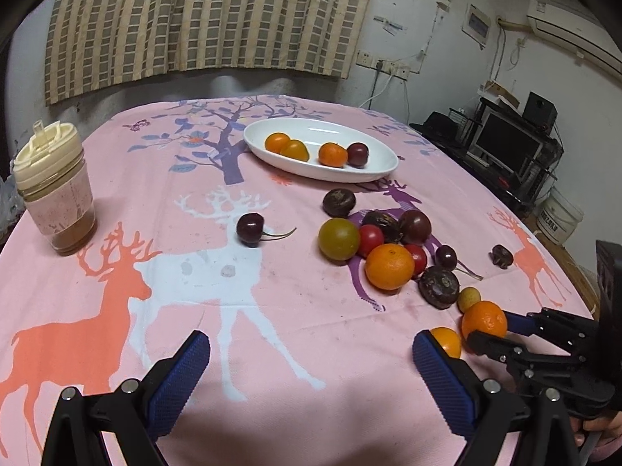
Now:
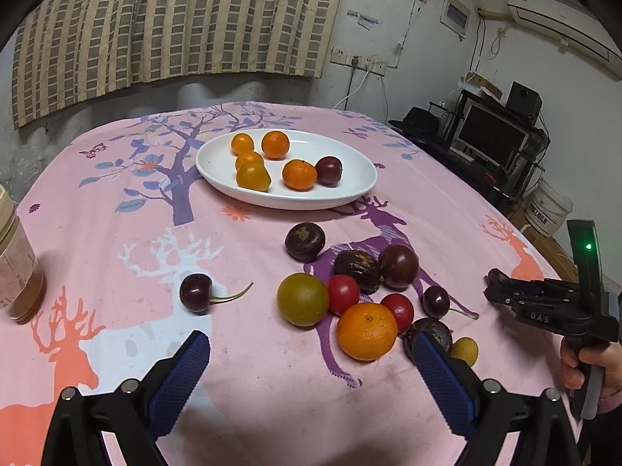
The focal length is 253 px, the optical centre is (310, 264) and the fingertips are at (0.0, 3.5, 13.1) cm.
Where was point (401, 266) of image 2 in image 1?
[417, 226]
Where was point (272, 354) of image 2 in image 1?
[312, 278]
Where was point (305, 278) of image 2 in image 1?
[342, 220]
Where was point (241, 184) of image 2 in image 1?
[286, 155]
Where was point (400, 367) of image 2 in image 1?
[416, 302]
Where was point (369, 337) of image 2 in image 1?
[393, 265]
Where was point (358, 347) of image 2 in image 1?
[383, 273]
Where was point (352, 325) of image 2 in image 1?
[379, 256]
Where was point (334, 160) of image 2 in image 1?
[362, 145]
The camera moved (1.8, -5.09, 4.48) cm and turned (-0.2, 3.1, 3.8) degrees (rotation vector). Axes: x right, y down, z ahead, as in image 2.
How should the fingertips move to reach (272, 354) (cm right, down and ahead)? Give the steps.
Match in image 1: (312, 278)
Lens distortion: small
Without the rotation = (312, 278) rotated by (0.2, -3.1, -3.8) degrees = (299, 277)
Disparity in y = 277 - 354 = -77 px
Pixels from centre = 277 - 264 = 13 px
Depth = (focal length * move down - pixels from centre * move ahead) / disparity = (253 * (-5.09) - 13 * 4.48) / (-77) = (-1287.77 - 58.24) / (-77) = -1346.01 / (-77) = 17.5 cm
Right of the camera: about -2.8 cm
Down from the camera: about 6.6 cm
Offset = (right, down, depth) - fingertips = (-2.8, 6.6, 17.5) - (0.0, 3.5, 13.1) = (-2.8, 3.1, 4.4) cm
Between the fingers? no
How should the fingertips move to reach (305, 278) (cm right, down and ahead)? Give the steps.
Match in image 1: (342, 220)
Lens distortion: small
Without the rotation = (342, 220) rotated by (0.2, -3.1, -3.8) degrees = (325, 218)
Disparity in y = 218 - 278 = -60 px
Pixels from centre = 218 - 264 = -46 px
Depth = (focal length * move down - pixels from centre * move ahead) / disparity = (253 * (-5.09) - (-46) * 4.48) / (-60) = (-1287.77 - (-206.08)) / (-60) = -1081.69 / (-60) = 18.0 cm
Right of the camera = (x - centre x) * depth / focal length = (305 - 310) * 18.0 / 253 = -0.4 cm
Down from the camera = (y - centre y) * depth / focal length = (278 - 264) * 18.0 / 253 = 1.0 cm
Offset = (right, down, depth) - fingertips = (-0.4, 1.0, 18.0) - (0.0, 3.5, 13.1) = (-0.4, -2.5, 4.9) cm
Between the fingers? no
